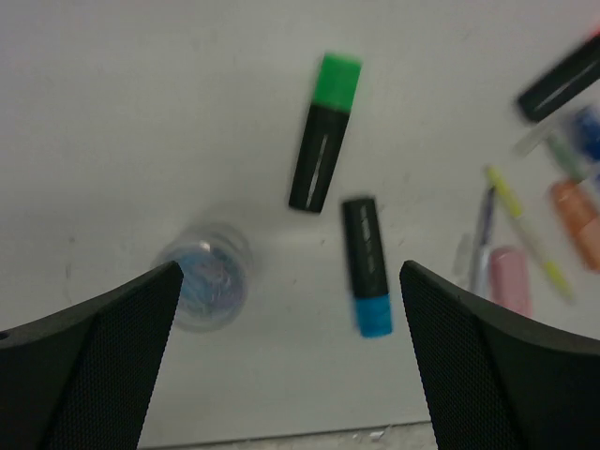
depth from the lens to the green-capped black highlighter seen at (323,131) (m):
0.240
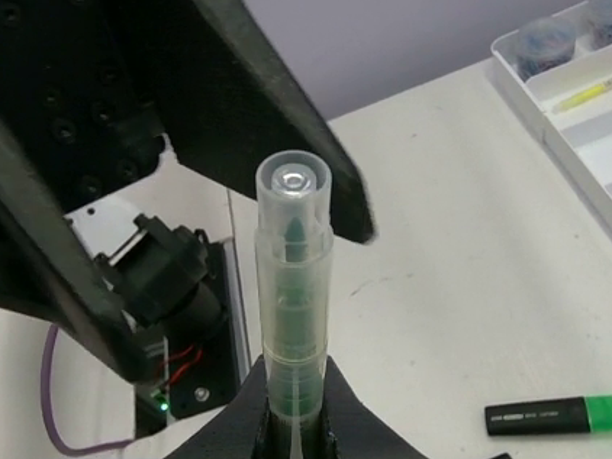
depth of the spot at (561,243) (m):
0.517
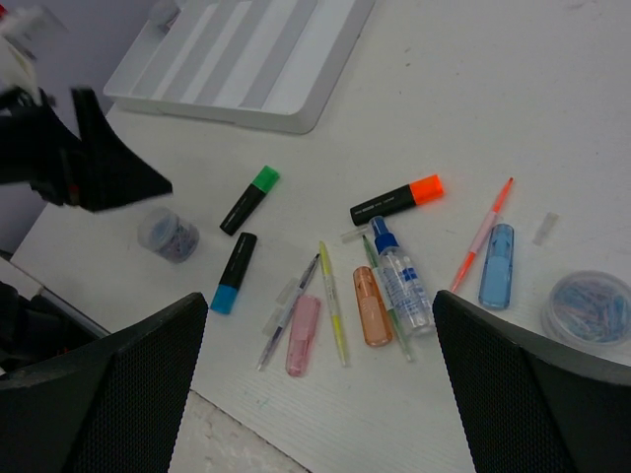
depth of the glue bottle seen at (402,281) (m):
0.377
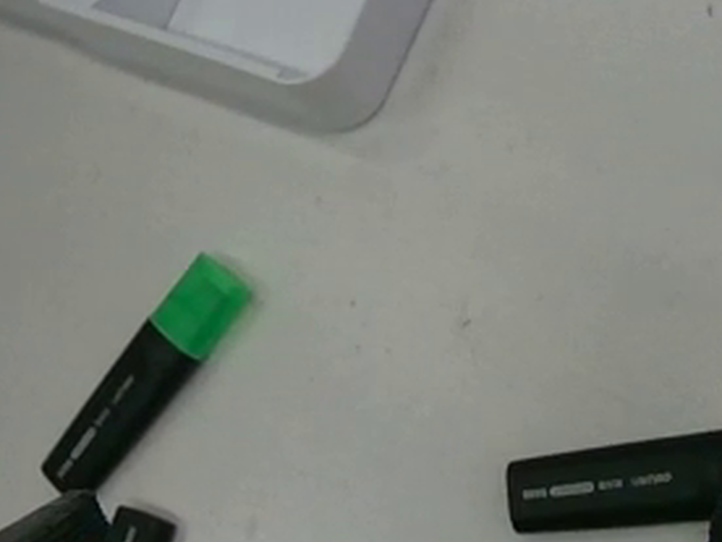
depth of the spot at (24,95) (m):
0.462
